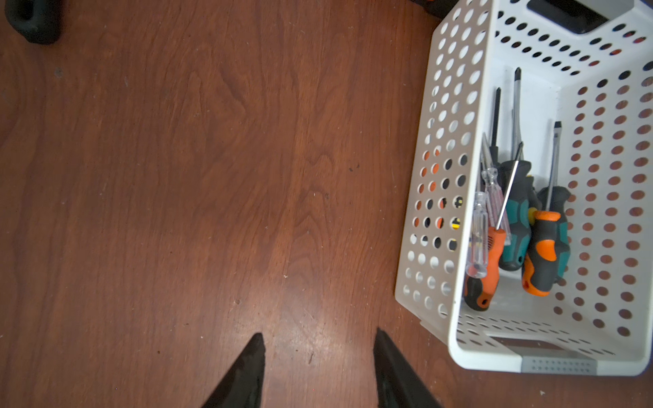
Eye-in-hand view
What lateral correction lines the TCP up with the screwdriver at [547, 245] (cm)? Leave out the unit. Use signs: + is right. 22.8
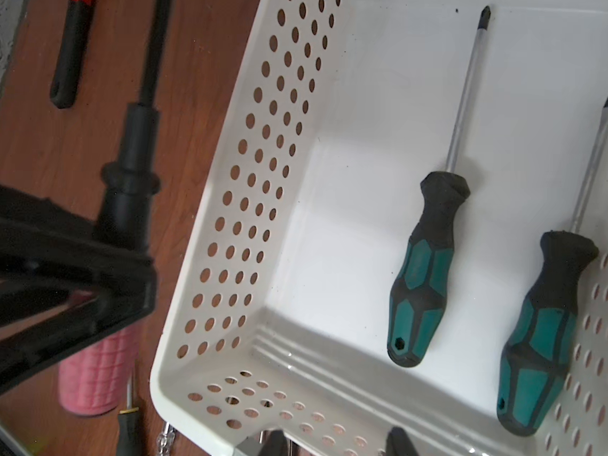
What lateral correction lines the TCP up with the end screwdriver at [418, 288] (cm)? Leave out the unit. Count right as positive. 4.7
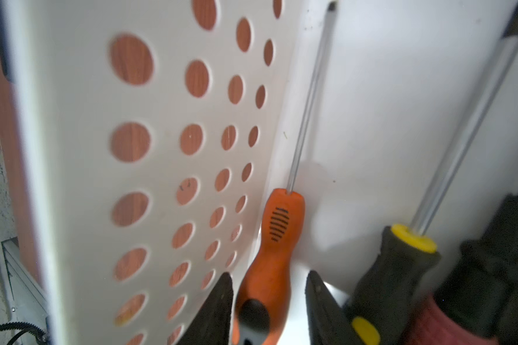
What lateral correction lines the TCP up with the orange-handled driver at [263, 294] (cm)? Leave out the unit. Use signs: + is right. -0.2
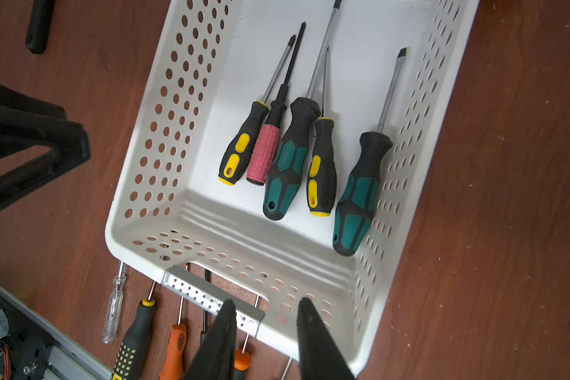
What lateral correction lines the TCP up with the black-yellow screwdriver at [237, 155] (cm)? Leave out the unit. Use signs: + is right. -2.7
